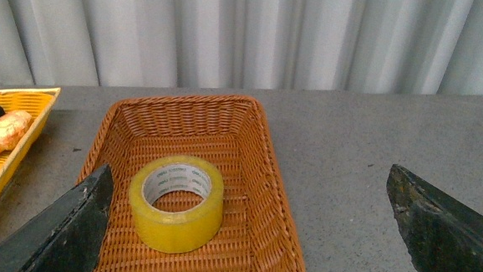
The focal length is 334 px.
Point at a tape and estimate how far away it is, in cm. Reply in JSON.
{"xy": [176, 215], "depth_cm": 34.5}
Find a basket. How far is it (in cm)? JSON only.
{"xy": [259, 169], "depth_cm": 43.0}
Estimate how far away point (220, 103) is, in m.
0.544
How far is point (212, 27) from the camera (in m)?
0.647
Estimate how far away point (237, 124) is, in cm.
54.7
